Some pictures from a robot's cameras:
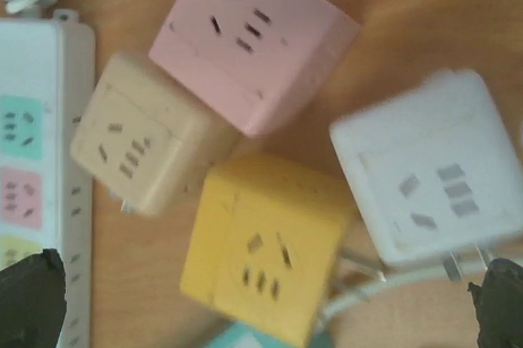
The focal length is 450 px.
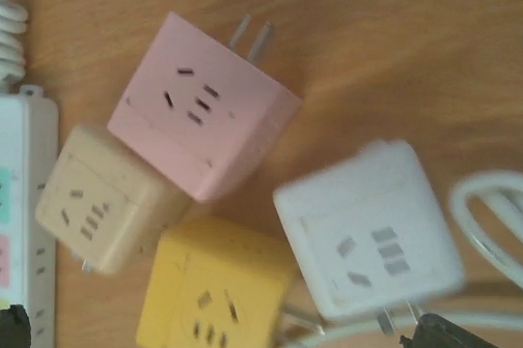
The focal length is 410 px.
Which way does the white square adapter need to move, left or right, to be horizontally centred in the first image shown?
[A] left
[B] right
[A]
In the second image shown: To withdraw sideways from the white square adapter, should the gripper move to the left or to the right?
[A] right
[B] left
[B]
